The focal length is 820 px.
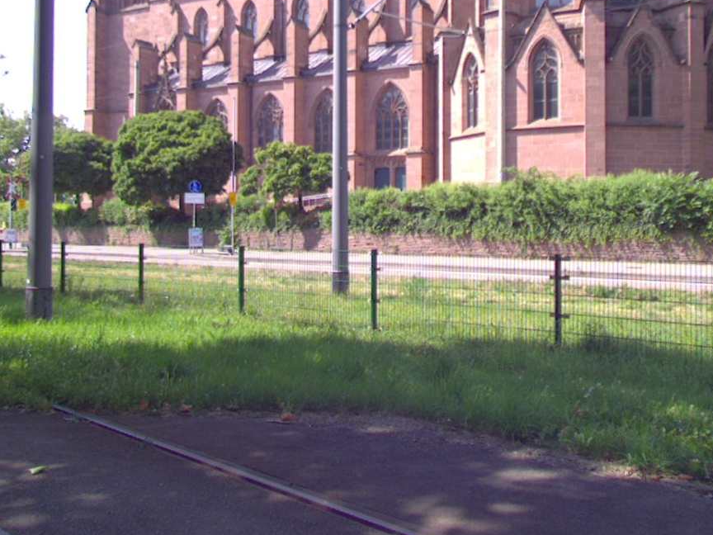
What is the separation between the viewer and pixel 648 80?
127 ft

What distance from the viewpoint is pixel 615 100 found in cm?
3817

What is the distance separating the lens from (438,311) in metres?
14.0

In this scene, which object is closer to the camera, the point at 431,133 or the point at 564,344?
the point at 564,344

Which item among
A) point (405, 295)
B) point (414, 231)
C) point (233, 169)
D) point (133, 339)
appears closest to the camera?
point (133, 339)

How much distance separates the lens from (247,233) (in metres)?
44.5

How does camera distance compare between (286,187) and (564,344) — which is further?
(286,187)

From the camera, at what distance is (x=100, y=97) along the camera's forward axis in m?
75.1

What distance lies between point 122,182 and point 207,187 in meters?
4.81

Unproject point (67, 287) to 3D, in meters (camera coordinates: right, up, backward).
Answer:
(-5.47, -0.36, -15.64)

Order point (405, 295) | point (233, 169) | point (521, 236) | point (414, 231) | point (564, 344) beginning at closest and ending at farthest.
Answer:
point (564, 344) < point (405, 295) < point (521, 236) < point (414, 231) < point (233, 169)

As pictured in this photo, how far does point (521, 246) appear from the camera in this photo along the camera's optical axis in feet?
110

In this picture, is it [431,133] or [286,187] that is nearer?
[286,187]

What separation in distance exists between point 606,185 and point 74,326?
24.4 metres

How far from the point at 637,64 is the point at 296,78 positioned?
2675 cm

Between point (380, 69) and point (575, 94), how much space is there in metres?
19.7

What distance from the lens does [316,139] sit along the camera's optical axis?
5869 centimetres

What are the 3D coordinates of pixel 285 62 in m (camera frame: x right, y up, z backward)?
(-5.07, 14.28, -58.07)

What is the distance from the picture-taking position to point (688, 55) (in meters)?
38.2

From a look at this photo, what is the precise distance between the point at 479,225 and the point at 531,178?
2.85 metres

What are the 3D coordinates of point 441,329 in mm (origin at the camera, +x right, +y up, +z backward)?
(1163, -817, -11316)

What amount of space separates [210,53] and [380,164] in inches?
818

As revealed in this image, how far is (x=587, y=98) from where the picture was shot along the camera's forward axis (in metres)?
37.8
